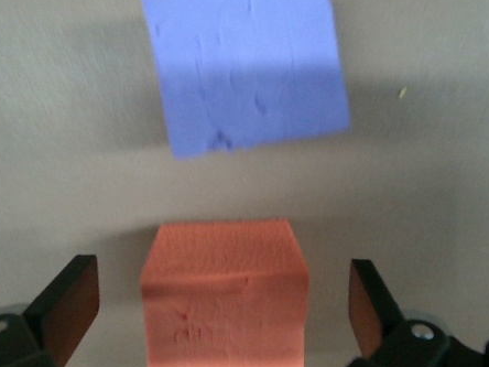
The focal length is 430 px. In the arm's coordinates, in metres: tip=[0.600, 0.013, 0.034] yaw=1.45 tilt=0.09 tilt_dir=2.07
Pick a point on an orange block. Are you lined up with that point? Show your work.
Orange block: at (224, 294)
Going straight down, the gripper lands at: (224, 283)
Error right in the image ~ 0.000 m
Error up in the image ~ 0.002 m
Image right, in the arm's axes = (cos(yaw), sin(yaw)) = (cos(1.45), sin(1.45)) = (0.121, 0.993)
Image up, in the arm's axes = (-sin(yaw), cos(yaw)) = (-0.993, 0.121)
Move = error right * image right + error up * image up = 0.000 * (0.121, 0.993) + 0.002 * (-0.993, 0.121) = (-0.002, 0.000) m
New position = tip + move = (0.600, 0.013) + (-0.002, 0.000) = (0.598, 0.013) m
Distance to move = sqrt((-0.002)**2 + 0.000**2) = 0.002 m
Lined up (within 0.02 m)? 0.002 < 0.02, so yes
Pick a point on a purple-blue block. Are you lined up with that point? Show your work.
Purple-blue block: at (246, 53)
Going straight down, the gripper lands at: (224, 283)
Error right in the image ~ 0.008 m
Error up in the image ~ 0.085 m
Image right, in the arm's axes = (cos(yaw), sin(yaw)) = (cos(1.45), sin(1.45)) = (0.121, 0.993)
Image up, in the arm's axes = (-sin(yaw), cos(yaw)) = (-0.993, 0.121)
Move = error right * image right + error up * image up = 0.008 * (0.121, 0.993) + 0.085 * (-0.993, 0.121) = (-0.083, 0.018) m
New position = tip + move = (0.600, 0.013) + (-0.083, 0.018) = (0.517, 0.031) m
Distance to move = sqrt((-0.083)**2 + 0.018**2) = 0.085 m
Lined up (within 0.02 m)? 0.085 >= 0.02, so no
